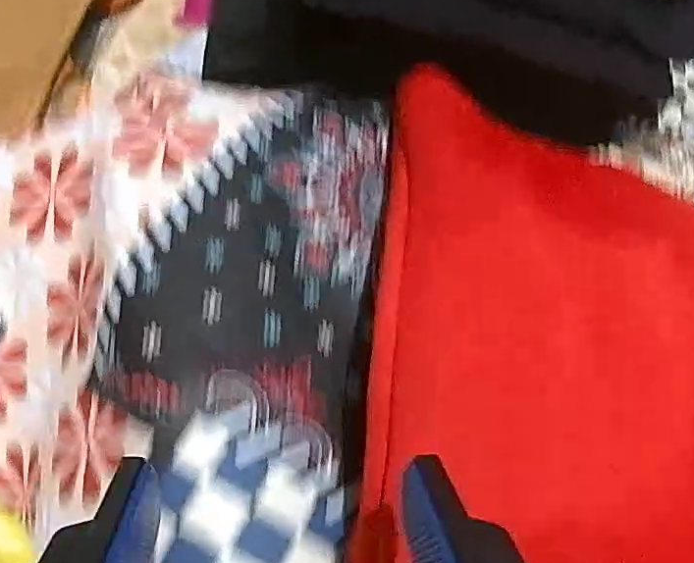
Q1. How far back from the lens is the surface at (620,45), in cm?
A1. 26.4 centimetres

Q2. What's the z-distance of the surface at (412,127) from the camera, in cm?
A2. 23.5 centimetres

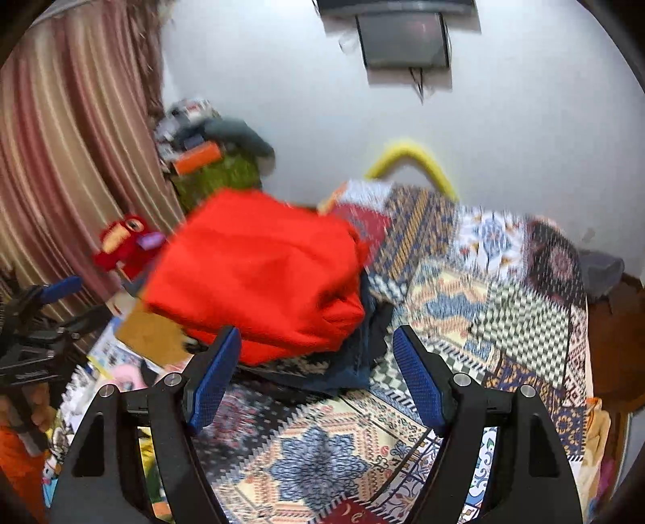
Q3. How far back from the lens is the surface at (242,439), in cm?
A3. 30.3 centimetres

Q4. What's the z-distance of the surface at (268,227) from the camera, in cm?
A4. 28.3 centimetres

